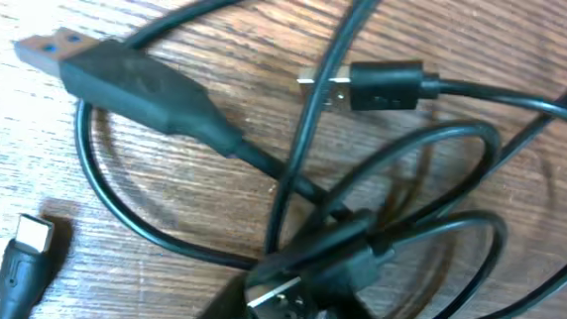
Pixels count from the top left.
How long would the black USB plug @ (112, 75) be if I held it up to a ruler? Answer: I'd put the black USB plug @ (112, 75) at 5cm.
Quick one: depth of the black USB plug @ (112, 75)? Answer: That's 7cm.
